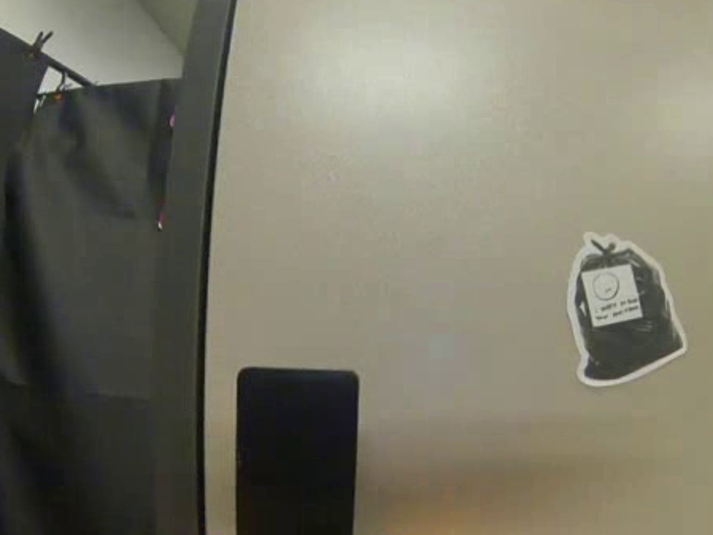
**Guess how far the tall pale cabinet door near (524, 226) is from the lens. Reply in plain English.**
Around 159 mm.

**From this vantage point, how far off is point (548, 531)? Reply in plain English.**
137 mm.

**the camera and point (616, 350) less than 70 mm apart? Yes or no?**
no

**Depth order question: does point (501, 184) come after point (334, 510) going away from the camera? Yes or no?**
yes

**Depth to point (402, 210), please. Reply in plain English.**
Approximately 161 mm.

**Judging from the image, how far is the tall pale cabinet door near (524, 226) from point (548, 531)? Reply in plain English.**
Close to 113 mm.

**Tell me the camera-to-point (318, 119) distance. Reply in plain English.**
Its depth is about 169 mm.

